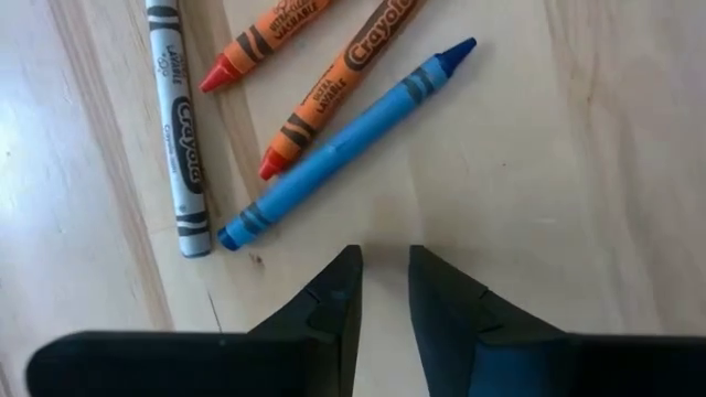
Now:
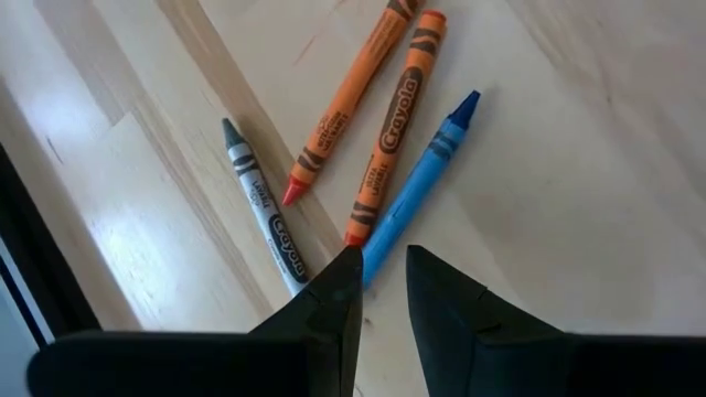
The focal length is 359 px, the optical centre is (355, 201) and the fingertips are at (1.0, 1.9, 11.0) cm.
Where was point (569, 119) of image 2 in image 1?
[548, 107]
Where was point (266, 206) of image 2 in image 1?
[176, 82]
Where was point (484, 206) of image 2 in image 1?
[436, 169]
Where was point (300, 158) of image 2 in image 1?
[242, 36]
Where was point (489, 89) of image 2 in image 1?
[483, 44]
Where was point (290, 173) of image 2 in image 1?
[222, 52]
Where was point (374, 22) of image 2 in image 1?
out of view
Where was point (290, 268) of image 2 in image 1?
[183, 169]
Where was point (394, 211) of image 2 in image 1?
[338, 143]
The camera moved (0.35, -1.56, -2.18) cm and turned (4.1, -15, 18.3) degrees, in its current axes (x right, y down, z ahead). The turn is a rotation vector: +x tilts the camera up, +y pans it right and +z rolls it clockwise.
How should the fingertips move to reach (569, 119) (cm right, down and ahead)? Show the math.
Match in image 1: (548, 107)
Lens distortion: small
Corrected for the turn = (548, 107) rotated by (-4.1, 15, -18.3) degrees = (638, 38)
Shift in y = 38 - 119 = -81 px
Pixels from centre = 38 - 201 = -163 px
Depth = (focal length * move down - pixels from centre * move ahead) / shift = (359 * (-1.56) - (-163) * (-2.18)) / (-81) = (-560.04 - 355.34) / (-81) = -915.38 / (-81) = 11.3 cm
Right of the camera = (x - centre x) * depth / focal length = (569 - 355) * 11.3 / 359 = 6.7 cm
Down from the camera = (y - centre y) * depth / focal length = (119 - 201) * 11.3 / 359 = -2.6 cm
Offset = (right, down, depth) - fingertips = (6.7, -2.6, 11.3) - (1.0, 1.9, 11.0) = (5.7, -4.5, 0.3) cm
Between the fingers? no
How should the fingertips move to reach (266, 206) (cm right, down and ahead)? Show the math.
Match in image 1: (176, 82)
Lens distortion: small
Corrected for the turn = (176, 82) rotated by (-4.1, 15, -18.3) degrees = (262, 161)
Shift in y = 161 - 206 = -45 px
Pixels from centre = 161 - 201 = -40 px
Depth = (focal length * move down - pixels from centre * move ahead) / shift = (359 * (-1.56) - (-40) * (-2.18)) / (-45) = (-560.04 - 87.2) / (-45) = -647.24 / (-45) = 14.4 cm
Right of the camera = (x - centre x) * depth / focal length = (266 - 355) * 14.4 / 359 = -3.6 cm
Down from the camera = (y - centre y) * depth / focal length = (206 - 201) * 14.4 / 359 = 0.2 cm
Offset = (right, down, depth) - fingertips = (-3.6, 0.2, 14.4) - (1.0, 1.9, 11.0) = (-4.6, -1.7, 3.4) cm
Between the fingers? no
